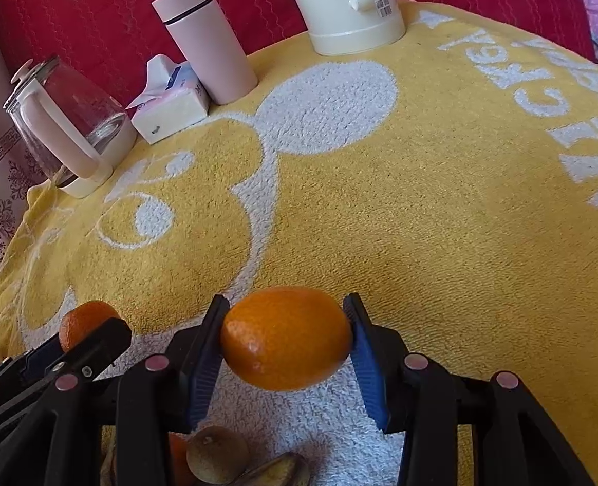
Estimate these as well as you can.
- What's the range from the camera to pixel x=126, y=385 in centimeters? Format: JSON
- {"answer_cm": 6.4}
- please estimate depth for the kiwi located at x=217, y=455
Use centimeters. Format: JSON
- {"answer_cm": 10.0}
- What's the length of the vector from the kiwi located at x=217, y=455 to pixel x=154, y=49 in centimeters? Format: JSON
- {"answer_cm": 80.2}
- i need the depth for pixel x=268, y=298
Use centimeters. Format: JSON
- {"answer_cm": 10.1}
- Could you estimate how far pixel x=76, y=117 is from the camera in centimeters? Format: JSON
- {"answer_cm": 31.7}
